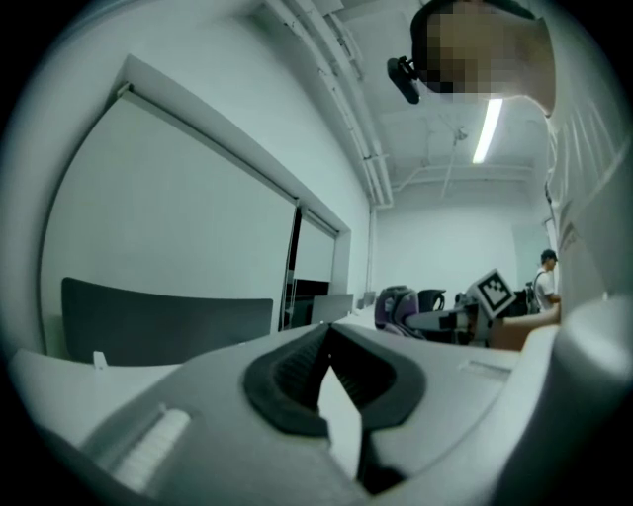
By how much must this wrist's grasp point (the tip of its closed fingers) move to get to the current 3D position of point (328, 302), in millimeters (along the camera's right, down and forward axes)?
(26, 372, 1080)

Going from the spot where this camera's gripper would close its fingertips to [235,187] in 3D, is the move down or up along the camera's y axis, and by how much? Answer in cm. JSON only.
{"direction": "up", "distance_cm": 42.7}

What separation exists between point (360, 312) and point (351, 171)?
2.007 m

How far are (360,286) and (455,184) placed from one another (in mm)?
3056

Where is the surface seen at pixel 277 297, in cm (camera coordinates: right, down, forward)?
(-33.5, 33.1, 100.4)

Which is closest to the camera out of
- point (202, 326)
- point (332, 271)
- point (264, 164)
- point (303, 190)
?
point (202, 326)

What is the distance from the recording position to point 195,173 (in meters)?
0.551

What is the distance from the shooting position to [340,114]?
1575 millimetres

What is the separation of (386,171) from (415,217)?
1285 millimetres

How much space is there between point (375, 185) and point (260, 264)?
234.9cm

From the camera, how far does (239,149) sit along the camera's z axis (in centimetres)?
71.7

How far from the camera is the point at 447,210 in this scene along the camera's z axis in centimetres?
248.7

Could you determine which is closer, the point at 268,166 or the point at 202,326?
the point at 202,326

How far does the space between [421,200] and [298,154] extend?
2910 mm

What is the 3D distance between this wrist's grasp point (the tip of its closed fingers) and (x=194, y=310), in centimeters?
57.9

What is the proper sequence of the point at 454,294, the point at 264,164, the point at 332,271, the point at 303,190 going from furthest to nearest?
the point at 454,294 → the point at 332,271 → the point at 303,190 → the point at 264,164

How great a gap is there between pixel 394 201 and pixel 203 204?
3395 millimetres

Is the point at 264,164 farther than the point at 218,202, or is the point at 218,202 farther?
the point at 264,164

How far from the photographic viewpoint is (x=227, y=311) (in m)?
0.521

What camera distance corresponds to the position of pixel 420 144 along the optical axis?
212.6 centimetres

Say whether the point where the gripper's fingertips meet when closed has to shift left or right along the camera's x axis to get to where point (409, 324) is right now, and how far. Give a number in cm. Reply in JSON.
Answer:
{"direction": "right", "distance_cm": 14.0}

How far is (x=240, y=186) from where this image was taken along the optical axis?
78.3 centimetres

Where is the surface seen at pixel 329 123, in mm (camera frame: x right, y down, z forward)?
(62, -1589, 1509)

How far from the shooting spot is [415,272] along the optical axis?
8.402 ft

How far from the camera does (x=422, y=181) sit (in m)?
2.678

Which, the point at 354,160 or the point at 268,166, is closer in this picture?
the point at 268,166

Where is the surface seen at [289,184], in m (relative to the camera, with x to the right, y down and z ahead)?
(-0.270, -0.512, 1.064)
